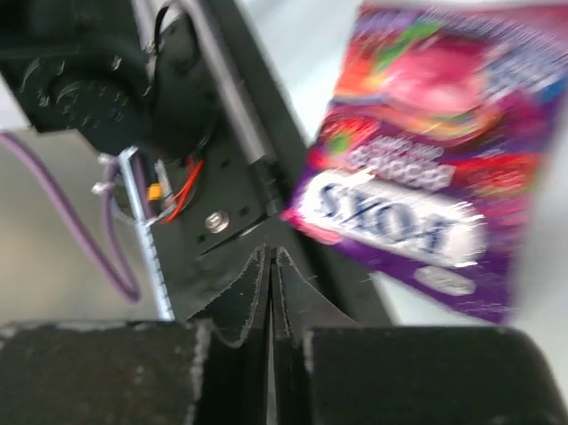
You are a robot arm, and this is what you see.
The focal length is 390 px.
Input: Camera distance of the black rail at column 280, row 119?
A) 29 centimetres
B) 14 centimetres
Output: A) 29 centimetres
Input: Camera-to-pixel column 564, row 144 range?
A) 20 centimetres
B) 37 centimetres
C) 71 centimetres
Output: A) 20 centimetres
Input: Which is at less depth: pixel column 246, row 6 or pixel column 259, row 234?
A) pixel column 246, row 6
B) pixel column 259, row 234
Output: B) pixel column 259, row 234
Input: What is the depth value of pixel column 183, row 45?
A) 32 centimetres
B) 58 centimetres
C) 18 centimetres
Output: A) 32 centimetres
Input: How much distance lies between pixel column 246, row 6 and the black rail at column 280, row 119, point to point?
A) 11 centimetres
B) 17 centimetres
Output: A) 11 centimetres
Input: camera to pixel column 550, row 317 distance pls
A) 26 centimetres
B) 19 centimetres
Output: B) 19 centimetres
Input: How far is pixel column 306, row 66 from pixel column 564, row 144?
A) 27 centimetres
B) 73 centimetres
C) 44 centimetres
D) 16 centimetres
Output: D) 16 centimetres
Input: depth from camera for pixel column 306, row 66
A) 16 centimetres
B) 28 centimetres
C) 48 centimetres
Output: B) 28 centimetres
